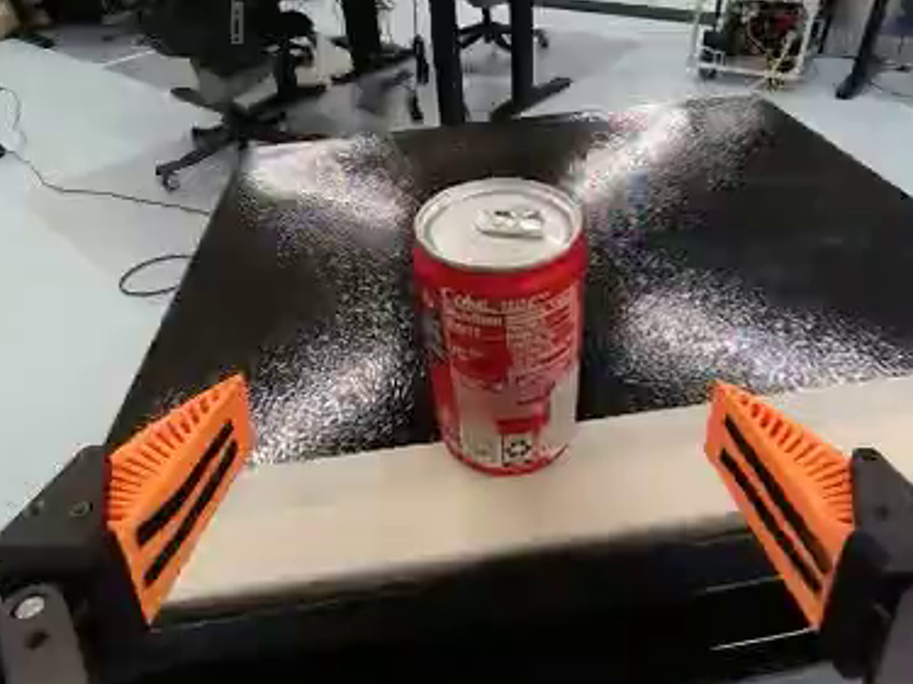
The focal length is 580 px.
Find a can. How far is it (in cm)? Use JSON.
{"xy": [497, 242], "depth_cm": 18.0}
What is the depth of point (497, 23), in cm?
334.8
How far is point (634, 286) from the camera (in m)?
0.324
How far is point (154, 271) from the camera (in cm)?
175.1
